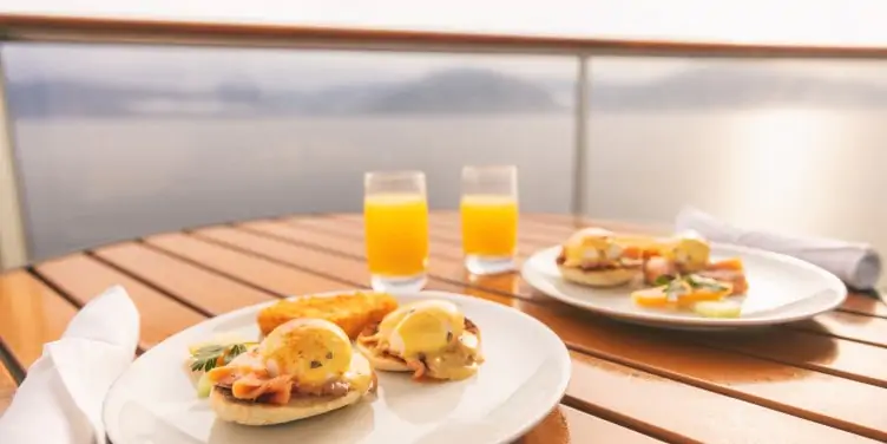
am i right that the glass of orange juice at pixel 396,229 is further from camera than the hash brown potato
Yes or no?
yes

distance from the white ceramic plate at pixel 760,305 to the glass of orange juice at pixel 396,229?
The distance is about 30.4cm.

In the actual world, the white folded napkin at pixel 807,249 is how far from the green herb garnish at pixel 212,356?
The distance is about 51.4cm.

